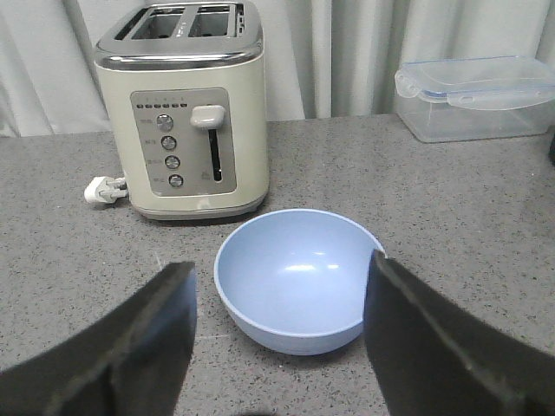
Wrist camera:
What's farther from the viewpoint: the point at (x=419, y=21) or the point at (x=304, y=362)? The point at (x=419, y=21)
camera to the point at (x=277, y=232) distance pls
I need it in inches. 15.0 inches
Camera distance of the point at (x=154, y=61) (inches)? 13.7 inches
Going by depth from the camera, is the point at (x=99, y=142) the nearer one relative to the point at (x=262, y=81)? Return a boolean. False
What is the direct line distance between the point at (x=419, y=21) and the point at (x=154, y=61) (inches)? 16.7 inches
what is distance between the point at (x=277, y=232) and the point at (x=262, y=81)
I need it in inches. 5.5 inches
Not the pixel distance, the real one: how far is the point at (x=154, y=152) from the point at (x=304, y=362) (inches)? 8.8 inches
